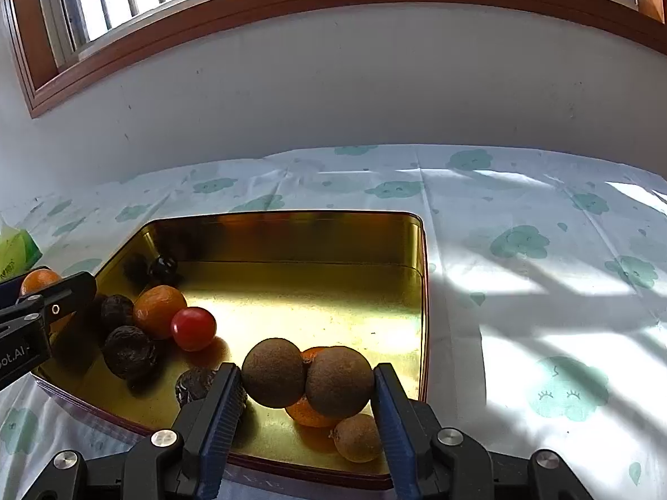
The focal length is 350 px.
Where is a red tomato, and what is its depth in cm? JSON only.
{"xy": [193, 328], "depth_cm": 21.3}
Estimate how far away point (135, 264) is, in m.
0.277
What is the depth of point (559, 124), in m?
0.436
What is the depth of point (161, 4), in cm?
56.9
